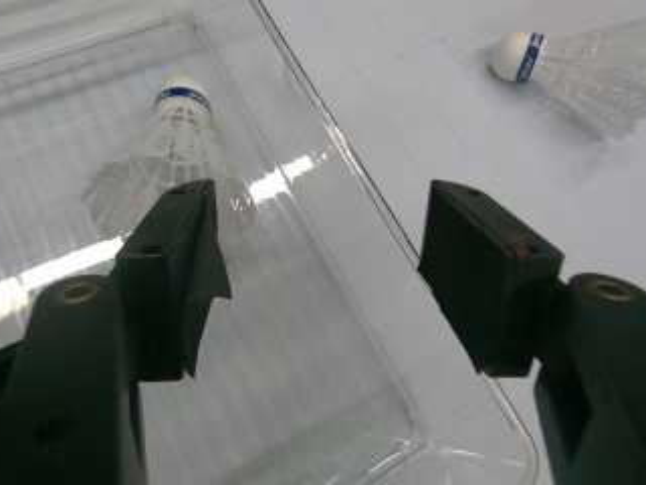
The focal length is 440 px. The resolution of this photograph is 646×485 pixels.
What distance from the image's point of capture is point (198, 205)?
0.335 ft

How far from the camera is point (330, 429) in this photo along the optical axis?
234mm

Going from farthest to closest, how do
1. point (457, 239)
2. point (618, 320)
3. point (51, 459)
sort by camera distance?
1. point (457, 239)
2. point (618, 320)
3. point (51, 459)

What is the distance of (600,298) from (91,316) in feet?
0.278

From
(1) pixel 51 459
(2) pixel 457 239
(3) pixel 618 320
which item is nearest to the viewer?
(1) pixel 51 459

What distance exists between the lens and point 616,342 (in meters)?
0.067

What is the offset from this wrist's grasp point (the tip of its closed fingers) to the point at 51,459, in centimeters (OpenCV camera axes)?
(-2.9, 2.9, -6.1)

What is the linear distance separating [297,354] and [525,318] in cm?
17.8

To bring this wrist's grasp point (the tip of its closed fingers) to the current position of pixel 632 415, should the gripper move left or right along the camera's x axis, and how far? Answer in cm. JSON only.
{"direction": "right", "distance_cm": 3.9}

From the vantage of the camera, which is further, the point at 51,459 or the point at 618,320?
the point at 618,320

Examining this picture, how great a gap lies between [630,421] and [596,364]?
1.1 centimetres

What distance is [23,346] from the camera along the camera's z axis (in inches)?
2.42

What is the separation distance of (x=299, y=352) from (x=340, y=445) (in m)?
0.053

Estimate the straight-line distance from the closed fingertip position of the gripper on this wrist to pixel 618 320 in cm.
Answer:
6.3

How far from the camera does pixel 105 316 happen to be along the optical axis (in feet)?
0.226

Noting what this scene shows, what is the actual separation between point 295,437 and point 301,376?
0.032m

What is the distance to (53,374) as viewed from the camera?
0.057 meters

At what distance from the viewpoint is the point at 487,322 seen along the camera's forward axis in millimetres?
90

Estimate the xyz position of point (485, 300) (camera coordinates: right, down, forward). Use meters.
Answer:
(0.033, 0.012, 0.091)

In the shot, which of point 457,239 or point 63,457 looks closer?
point 63,457

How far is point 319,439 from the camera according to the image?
0.229 m

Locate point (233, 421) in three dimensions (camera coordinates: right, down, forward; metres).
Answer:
(-0.044, 0.088, 0.213)

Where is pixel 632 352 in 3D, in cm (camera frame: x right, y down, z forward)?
(4.4, 1.6, 6.5)

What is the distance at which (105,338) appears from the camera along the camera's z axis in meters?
0.064

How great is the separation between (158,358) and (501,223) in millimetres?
74
